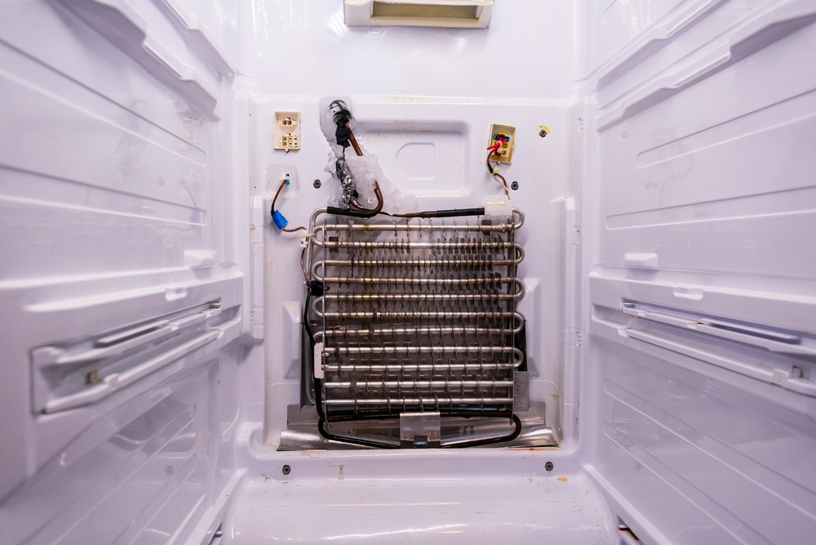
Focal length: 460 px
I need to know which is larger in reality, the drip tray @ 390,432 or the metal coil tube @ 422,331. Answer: The drip tray
